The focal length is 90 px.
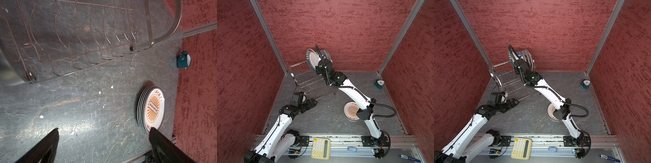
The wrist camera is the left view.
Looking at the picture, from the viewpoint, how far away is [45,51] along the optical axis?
0.583 ft

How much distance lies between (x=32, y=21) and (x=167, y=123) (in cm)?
74.4

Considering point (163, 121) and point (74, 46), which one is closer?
point (74, 46)

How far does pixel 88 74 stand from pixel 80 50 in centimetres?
6.0

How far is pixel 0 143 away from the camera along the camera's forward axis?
0.14 m

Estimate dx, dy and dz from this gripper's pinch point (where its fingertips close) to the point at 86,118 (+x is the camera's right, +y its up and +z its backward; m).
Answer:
(-0.052, -0.040, -0.146)

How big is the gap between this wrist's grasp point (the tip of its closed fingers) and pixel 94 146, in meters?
0.21

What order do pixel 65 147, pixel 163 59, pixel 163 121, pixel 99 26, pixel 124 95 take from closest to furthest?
pixel 65 147
pixel 99 26
pixel 124 95
pixel 163 59
pixel 163 121

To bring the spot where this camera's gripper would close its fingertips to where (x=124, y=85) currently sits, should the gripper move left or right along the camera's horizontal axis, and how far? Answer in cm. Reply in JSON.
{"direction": "right", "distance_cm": 6.2}

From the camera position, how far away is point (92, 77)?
246mm

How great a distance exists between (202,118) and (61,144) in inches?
31.93

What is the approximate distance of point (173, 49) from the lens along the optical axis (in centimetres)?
60.0

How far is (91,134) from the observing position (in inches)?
9.88

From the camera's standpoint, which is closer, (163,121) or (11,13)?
(11,13)

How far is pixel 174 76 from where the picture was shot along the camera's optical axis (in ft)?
2.06

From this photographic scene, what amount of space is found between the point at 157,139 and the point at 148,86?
1.096 feet

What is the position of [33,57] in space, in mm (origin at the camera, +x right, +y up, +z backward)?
(-143, 43, -166)

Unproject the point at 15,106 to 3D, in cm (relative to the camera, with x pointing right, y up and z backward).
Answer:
(-16.4, -4.1, -15.3)

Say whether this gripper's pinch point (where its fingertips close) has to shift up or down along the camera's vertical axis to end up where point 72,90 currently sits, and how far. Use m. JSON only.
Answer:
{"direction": "up", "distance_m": 0.030}

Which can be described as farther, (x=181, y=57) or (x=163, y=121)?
(x=181, y=57)

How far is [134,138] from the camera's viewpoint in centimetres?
37.6

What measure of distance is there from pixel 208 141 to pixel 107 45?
2.600 feet

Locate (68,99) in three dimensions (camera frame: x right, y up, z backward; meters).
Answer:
(-0.093, -0.039, -0.210)

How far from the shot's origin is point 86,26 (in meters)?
0.23

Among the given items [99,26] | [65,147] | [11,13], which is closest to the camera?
[11,13]

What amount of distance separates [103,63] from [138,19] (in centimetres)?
24.1

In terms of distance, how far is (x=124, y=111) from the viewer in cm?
33.1
